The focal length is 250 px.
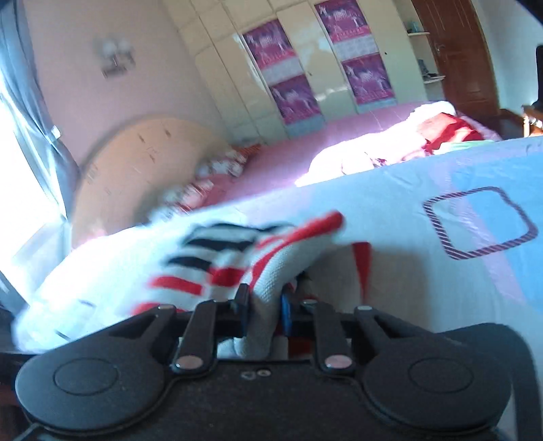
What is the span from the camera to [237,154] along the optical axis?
1783 millimetres

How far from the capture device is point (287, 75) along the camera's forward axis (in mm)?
2071

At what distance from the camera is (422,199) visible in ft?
0.87

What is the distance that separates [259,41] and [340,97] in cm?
95.8

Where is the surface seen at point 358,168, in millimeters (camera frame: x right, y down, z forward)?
(371, -259, 945)

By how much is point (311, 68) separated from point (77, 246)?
2334mm

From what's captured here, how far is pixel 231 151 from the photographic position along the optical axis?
181.6 centimetres

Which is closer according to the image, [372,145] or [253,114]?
[372,145]

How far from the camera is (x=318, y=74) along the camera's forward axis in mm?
2005

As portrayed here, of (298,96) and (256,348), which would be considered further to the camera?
(298,96)

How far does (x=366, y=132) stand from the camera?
130.8 centimetres

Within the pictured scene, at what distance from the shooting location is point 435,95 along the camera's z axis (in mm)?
1987

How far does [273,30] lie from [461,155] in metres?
2.33

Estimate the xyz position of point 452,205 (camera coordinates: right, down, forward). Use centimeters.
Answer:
(21.5, -3.2, 23.3)

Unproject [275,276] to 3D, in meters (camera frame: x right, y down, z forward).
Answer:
(0.005, 0.023, 0.132)

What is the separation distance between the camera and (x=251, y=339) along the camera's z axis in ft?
0.38

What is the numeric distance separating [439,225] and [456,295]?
0.302 feet

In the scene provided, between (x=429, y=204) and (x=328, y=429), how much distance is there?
289 mm

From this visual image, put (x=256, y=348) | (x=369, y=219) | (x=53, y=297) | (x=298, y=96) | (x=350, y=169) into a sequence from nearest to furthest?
1. (x=256, y=348)
2. (x=369, y=219)
3. (x=53, y=297)
4. (x=350, y=169)
5. (x=298, y=96)

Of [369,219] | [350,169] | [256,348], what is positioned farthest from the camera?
[350,169]

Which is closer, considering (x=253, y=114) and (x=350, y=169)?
(x=350, y=169)

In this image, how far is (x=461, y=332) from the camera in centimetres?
13.3

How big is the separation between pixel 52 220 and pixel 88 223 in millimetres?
228
